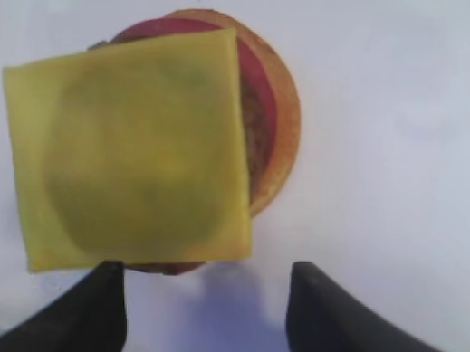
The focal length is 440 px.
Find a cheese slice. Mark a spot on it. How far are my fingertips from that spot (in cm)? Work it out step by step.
Where the fingertips would meet: at (206, 294), depth ≈ 12.2 cm
Cheese slice: at (128, 130), depth ≈ 16.4 cm
Ahead = object depth − fingertip depth = 16.4 − 12.2 = 4.2 cm
Right of the fingertips ≈ -2.9 cm
Down from the fingertips ≈ -5.2 cm
Straight-line distance = √(ahead² + right² + down²) = √(4.2² + (-2.9)² + (-5.2)²) = 7.3 cm
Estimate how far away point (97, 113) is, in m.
0.17
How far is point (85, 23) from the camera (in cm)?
21.0
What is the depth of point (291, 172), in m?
0.19
